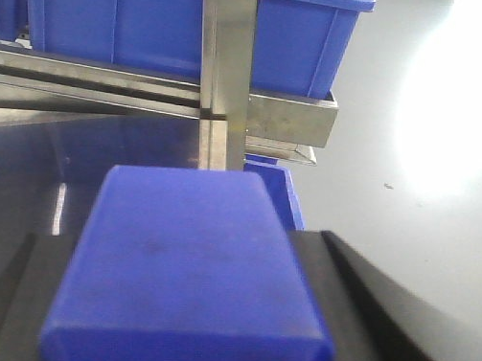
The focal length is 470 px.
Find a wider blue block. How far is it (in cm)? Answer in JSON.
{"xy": [184, 287], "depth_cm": 7.7}
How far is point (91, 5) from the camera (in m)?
0.646
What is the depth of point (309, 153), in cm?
72.0
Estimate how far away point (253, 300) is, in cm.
7.5
